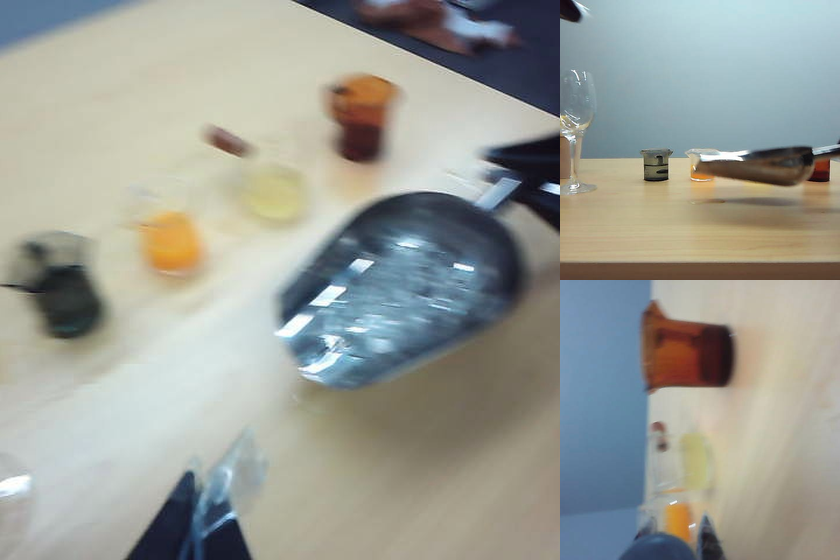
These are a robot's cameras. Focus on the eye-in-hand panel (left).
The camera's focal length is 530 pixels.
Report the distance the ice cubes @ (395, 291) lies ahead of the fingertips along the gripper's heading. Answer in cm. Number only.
23.2
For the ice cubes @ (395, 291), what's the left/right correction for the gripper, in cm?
9.9 to the right
